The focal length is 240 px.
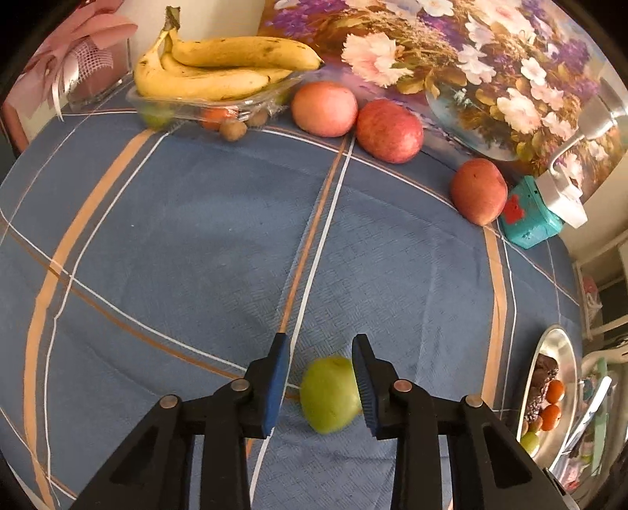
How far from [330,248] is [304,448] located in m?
0.14

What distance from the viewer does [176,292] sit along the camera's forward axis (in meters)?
0.14

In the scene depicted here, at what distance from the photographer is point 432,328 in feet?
0.58

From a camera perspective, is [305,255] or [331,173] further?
[331,173]

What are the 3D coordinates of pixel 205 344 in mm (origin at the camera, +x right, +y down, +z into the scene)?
(-72, 44, 138)

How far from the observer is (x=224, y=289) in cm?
15.3

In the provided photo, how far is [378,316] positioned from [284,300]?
6.9 centimetres

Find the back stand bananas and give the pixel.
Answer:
(220, 75)

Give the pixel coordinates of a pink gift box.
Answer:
[83, 59]

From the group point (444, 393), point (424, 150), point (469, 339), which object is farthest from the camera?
point (424, 150)

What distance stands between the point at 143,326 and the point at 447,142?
37.7 centimetres

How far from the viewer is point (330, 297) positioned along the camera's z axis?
16.9cm

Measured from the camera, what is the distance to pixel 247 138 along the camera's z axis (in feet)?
0.67

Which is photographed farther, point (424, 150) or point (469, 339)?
point (424, 150)

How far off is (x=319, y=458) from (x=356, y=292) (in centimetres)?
12.3

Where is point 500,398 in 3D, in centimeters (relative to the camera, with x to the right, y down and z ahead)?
(19.1, 12.8, 17.3)

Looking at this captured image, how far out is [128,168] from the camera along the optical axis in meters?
0.17

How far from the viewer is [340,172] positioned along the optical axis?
0.21 m

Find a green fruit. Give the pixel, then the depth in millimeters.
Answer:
(330, 394), 113 millimeters

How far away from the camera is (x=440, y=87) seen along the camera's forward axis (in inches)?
7.51
